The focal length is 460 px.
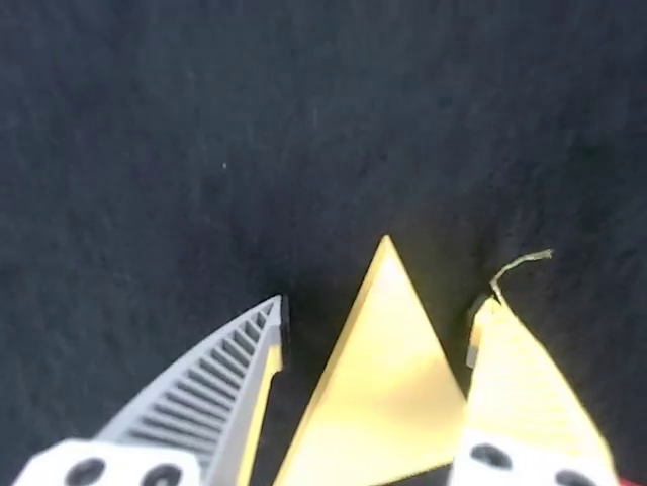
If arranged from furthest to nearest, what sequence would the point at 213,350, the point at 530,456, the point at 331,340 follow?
1. the point at 331,340
2. the point at 213,350
3. the point at 530,456

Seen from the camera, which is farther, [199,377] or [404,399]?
[404,399]

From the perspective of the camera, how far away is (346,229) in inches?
4.99

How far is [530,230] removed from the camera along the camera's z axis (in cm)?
12.2

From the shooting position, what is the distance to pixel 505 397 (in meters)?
0.090

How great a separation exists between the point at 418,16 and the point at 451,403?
0.360 ft

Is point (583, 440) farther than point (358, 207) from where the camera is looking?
No

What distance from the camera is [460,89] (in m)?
0.109

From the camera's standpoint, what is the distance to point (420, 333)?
0.439ft

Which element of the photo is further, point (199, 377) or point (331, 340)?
point (331, 340)

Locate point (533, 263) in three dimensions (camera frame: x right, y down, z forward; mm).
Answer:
(60, 7, 126)

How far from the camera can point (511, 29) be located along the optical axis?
0.340ft

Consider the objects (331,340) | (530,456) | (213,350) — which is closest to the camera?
(530,456)

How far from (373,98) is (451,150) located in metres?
0.023

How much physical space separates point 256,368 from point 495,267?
0.072 meters

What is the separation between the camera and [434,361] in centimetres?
13.7

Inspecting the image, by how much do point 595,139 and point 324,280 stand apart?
3.07 inches

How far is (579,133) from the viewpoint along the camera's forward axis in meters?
0.112

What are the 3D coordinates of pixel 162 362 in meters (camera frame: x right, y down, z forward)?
(-0.049, 0.041, 0.149)

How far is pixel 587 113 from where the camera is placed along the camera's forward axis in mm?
110

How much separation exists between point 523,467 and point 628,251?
0.081 metres

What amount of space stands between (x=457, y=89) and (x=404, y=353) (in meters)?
0.075

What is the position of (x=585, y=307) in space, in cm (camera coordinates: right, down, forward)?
(7.7, 2.0, 13.1)
